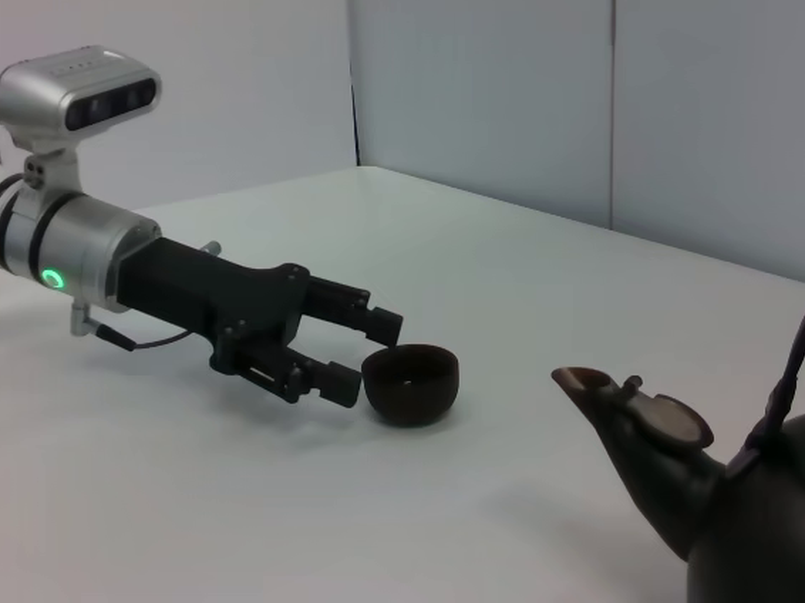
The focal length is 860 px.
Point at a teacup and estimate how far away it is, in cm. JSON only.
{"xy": [411, 387], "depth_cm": 44.0}
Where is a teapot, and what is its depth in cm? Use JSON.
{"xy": [738, 546], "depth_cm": 22.1}
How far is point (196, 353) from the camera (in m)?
0.559
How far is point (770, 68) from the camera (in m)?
0.598
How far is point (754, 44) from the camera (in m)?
0.604
